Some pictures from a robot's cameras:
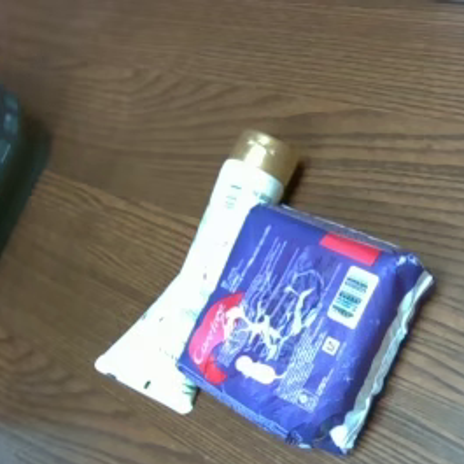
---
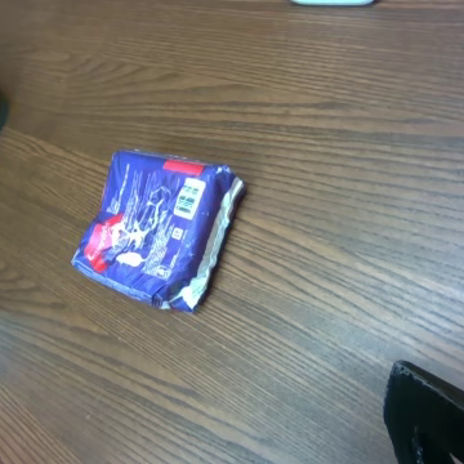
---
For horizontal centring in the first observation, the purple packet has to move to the left.
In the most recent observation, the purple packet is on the left.
